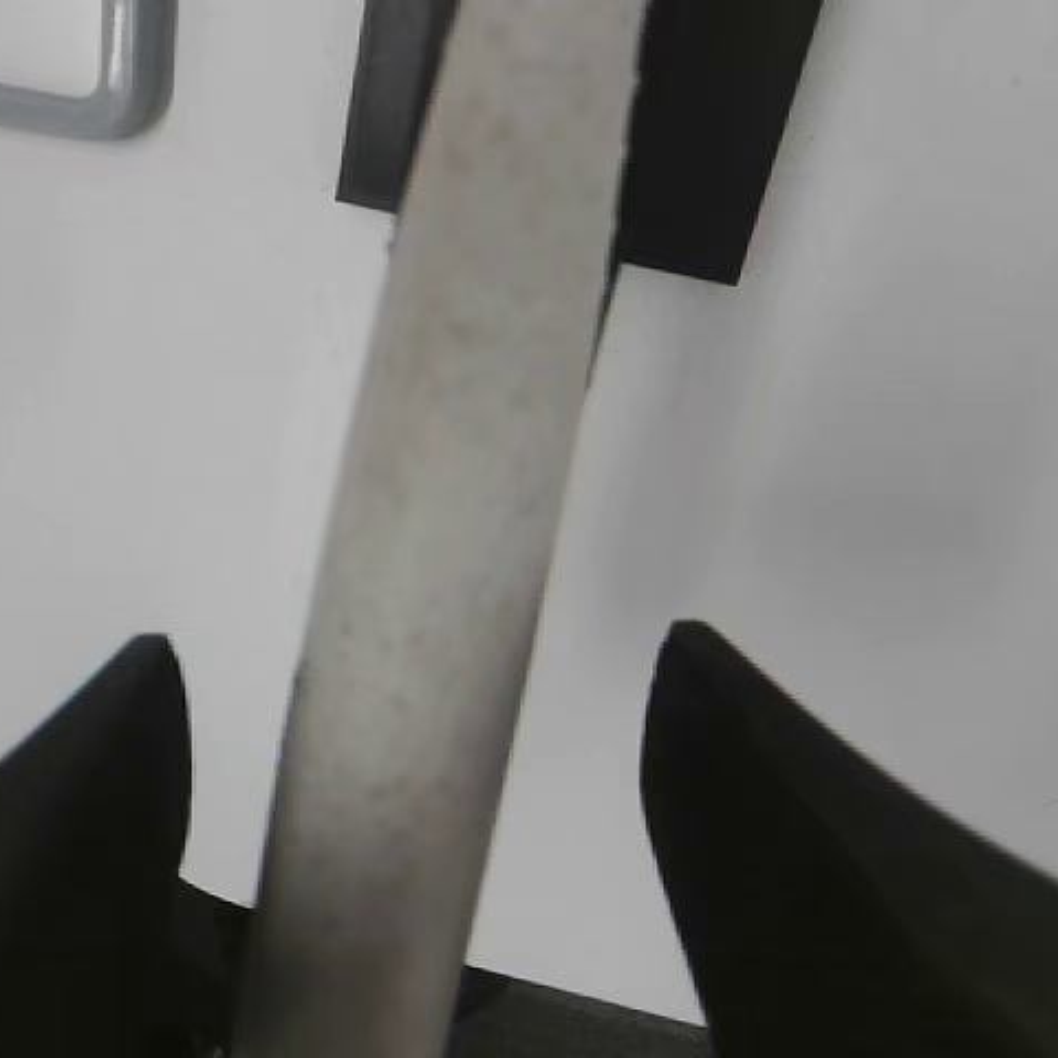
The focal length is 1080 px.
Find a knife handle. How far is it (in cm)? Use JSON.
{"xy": [468, 441], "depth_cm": 7.1}
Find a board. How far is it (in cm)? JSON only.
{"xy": [126, 100], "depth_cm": 20.1}
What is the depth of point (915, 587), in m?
0.222
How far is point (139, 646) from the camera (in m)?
0.112
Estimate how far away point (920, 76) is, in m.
0.187
